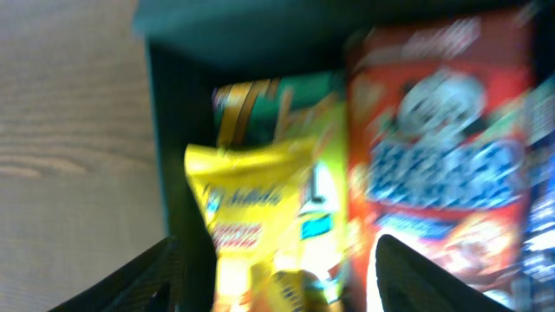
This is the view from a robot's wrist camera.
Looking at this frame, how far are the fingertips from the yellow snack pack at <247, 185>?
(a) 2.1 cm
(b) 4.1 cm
b
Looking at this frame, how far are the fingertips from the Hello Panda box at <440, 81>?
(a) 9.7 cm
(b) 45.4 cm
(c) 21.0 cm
a
